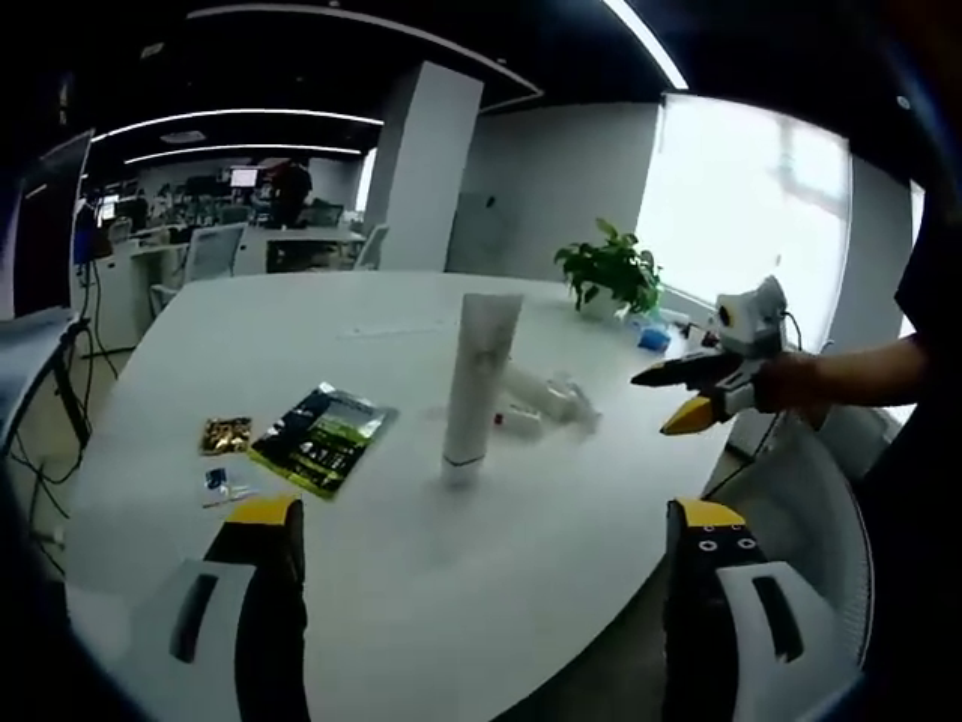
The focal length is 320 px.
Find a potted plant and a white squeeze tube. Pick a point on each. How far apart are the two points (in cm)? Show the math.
Potted plant: pixel (612, 277), depth ≈ 98.9 cm
White squeeze tube: pixel (489, 316), depth ≈ 23.1 cm
Offset across the image ≈ 48.8 cm
Depth offset = 98.9 − 23.1 = 75.8 cm
Distance = √(offset across the image² + depth offset²) = √(48.8² + 75.8²) = 90.2 cm
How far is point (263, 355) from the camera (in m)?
0.424
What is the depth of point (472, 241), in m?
3.786
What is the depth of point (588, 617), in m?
0.179
